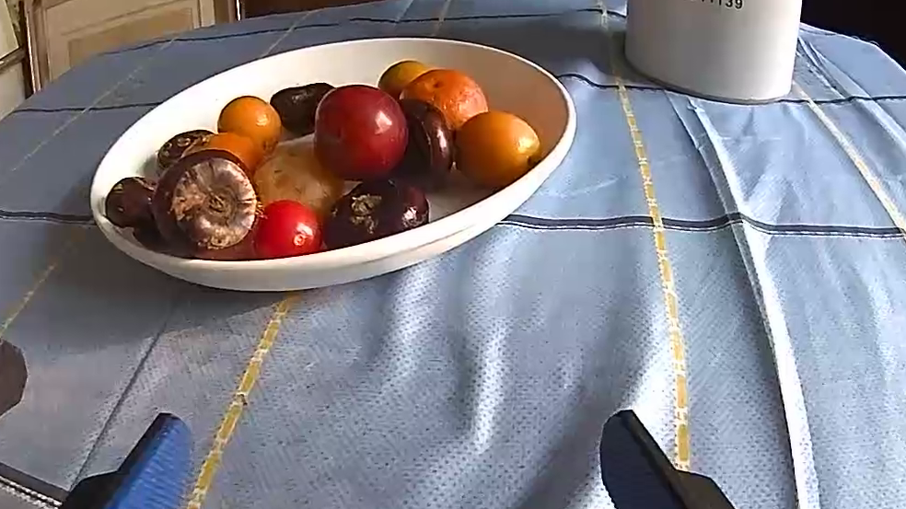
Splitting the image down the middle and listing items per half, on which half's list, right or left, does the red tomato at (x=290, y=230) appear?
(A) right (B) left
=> B
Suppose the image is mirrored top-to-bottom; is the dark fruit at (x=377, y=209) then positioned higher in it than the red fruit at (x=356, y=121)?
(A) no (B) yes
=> B
